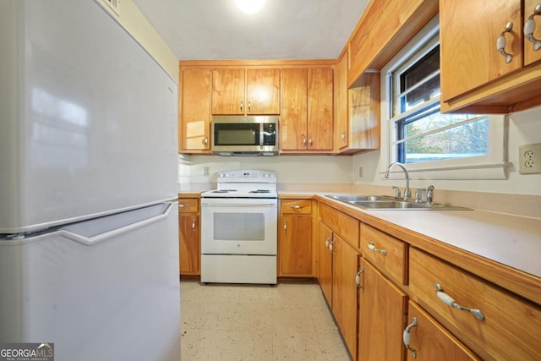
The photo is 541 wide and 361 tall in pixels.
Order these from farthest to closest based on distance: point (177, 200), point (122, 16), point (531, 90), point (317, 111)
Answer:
point (317, 111)
point (122, 16)
point (177, 200)
point (531, 90)

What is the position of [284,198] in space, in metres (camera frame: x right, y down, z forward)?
(0.14, 0.18, 2.06)

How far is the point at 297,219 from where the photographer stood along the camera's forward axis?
6.73 feet

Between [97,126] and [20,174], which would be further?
[97,126]

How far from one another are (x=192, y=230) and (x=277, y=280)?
993 millimetres

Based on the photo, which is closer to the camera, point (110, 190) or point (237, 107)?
point (110, 190)

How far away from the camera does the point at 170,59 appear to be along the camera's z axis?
2143mm

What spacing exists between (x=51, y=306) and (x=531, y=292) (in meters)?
0.87

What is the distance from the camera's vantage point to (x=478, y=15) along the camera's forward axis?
0.66m

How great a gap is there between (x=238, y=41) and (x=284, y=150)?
1.13 m

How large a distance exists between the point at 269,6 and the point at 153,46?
1100mm

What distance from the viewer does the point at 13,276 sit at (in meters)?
0.36

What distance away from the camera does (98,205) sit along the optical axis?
1.73 ft

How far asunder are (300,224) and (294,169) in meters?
0.77

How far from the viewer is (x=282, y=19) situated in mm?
1681

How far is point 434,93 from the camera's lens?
52.5 inches

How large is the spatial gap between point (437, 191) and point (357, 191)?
1.14m

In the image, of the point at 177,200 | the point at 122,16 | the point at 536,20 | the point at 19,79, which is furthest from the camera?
the point at 122,16

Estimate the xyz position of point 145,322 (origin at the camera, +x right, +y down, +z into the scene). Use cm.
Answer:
(-44, 50, 73)

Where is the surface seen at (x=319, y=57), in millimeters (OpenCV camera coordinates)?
(515, -1307, 2207)

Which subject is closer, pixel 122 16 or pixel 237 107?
pixel 122 16

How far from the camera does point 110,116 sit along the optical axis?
57cm

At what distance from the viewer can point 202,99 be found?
7.52 ft
